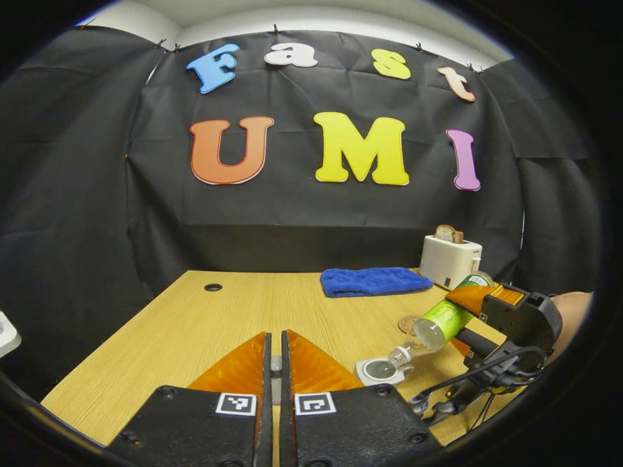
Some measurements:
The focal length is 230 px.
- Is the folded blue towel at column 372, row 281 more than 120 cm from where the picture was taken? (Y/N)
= N.
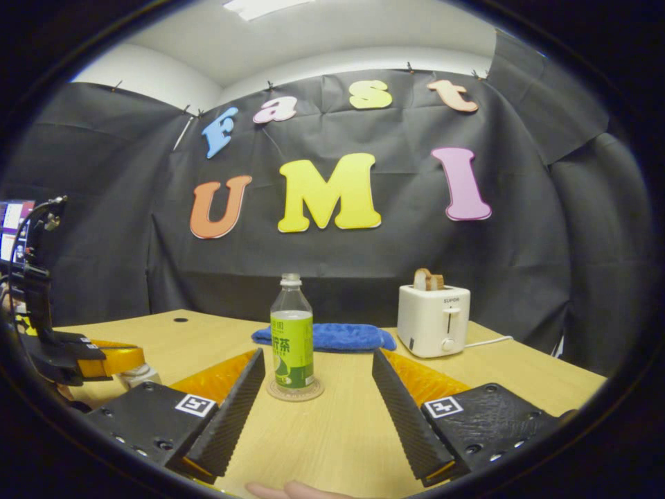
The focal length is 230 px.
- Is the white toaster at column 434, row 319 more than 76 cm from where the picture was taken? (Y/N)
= N.
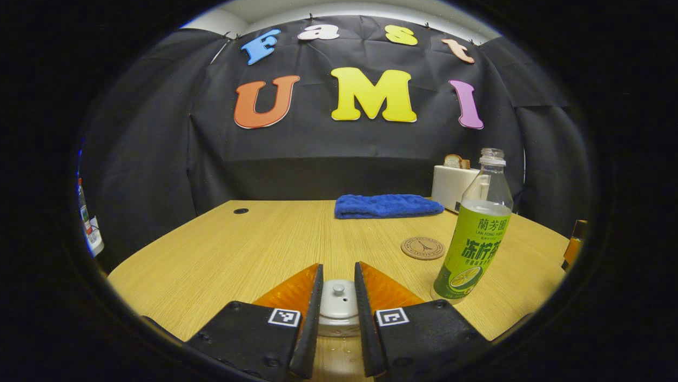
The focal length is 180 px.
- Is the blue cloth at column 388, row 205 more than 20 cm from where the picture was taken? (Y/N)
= Y.
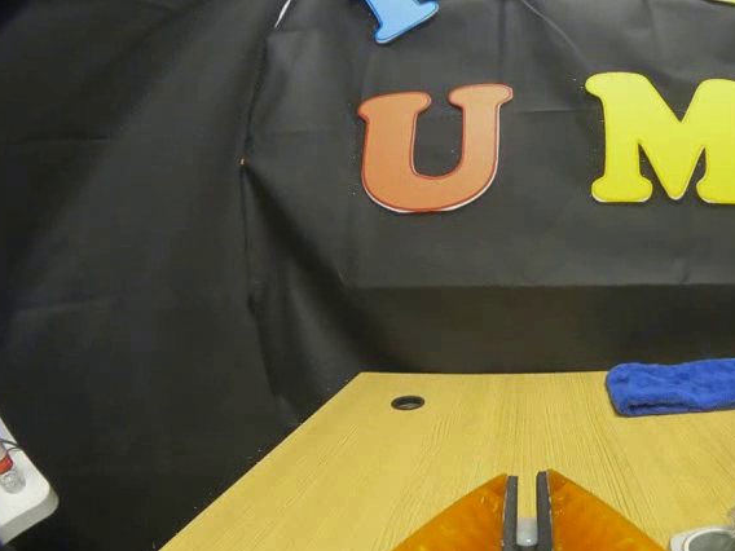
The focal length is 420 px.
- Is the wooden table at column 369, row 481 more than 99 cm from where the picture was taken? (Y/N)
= N.
